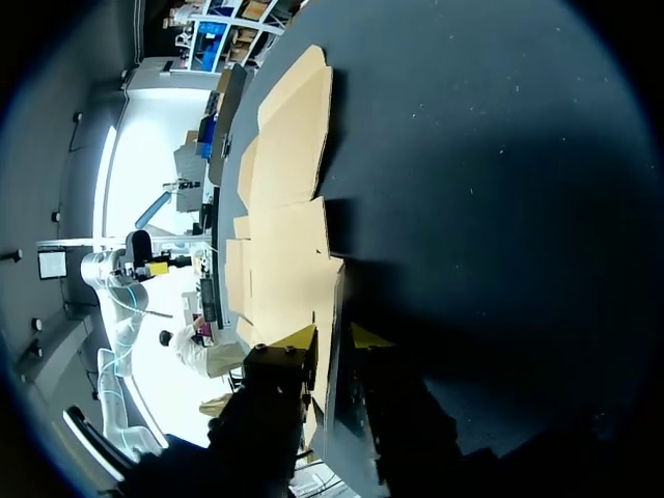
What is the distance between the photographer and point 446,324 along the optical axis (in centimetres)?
8.0

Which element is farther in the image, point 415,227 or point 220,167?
point 220,167

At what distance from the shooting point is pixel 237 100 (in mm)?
1592

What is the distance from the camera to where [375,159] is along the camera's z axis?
11.2 cm

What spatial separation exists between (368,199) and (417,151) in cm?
3.9

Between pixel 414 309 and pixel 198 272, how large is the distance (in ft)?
11.379

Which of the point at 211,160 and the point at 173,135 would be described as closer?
the point at 211,160

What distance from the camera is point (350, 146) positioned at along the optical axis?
0.128m

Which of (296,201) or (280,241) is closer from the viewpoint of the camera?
(296,201)

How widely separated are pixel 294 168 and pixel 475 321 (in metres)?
0.184

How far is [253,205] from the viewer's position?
0.302 m

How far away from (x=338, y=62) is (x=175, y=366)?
3.704 meters

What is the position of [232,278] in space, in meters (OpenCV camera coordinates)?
(-0.186, 0.053, 0.368)

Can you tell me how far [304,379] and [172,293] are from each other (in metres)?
3.595

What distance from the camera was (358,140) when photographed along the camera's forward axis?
4.80 inches

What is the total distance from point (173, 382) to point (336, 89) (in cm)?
390.5

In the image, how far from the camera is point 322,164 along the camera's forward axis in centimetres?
15.5

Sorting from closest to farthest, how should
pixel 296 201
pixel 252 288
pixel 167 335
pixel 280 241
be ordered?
pixel 296 201, pixel 280 241, pixel 252 288, pixel 167 335

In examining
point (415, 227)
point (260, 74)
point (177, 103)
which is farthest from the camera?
point (177, 103)

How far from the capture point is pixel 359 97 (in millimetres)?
119

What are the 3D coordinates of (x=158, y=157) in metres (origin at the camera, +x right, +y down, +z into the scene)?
(-2.655, -1.391, 2.271)

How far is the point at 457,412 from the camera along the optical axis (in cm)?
6.8

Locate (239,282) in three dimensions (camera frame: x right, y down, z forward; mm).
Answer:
(-172, 60, 365)
